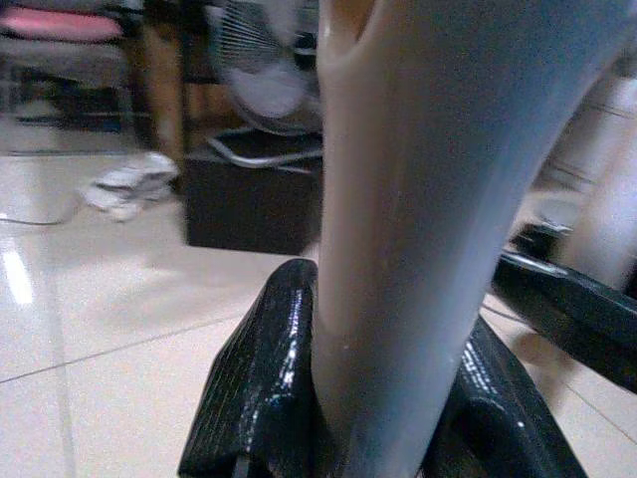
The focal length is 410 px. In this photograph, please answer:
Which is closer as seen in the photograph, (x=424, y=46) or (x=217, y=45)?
(x=424, y=46)

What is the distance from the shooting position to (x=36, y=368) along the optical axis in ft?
2.599

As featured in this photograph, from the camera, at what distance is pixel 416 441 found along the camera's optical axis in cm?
5.9

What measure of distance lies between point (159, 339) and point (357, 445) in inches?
36.15

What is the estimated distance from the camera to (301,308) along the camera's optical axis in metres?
0.069

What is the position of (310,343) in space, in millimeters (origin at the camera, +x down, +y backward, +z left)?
(16, -63, 2)

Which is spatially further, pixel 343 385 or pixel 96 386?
pixel 96 386

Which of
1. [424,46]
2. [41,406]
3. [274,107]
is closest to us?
[424,46]

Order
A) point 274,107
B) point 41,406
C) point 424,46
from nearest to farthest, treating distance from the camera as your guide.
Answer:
1. point 424,46
2. point 41,406
3. point 274,107

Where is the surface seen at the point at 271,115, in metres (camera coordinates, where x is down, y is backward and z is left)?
(-0.316, -1.020, 0.122)

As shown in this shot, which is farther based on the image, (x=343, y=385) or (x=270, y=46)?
(x=270, y=46)

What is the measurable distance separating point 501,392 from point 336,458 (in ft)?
0.086

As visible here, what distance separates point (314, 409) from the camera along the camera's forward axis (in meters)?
0.061

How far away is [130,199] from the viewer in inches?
49.59

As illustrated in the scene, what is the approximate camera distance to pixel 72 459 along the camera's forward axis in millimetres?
682

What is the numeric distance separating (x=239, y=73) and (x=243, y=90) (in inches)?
1.52

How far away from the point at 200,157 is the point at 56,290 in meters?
0.458

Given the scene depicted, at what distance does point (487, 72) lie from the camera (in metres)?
0.045

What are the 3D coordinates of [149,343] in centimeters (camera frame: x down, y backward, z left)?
(22.0, -87.4, 36.6)

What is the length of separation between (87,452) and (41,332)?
0.986 feet

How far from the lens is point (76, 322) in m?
0.886

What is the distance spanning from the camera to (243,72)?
94.8 cm
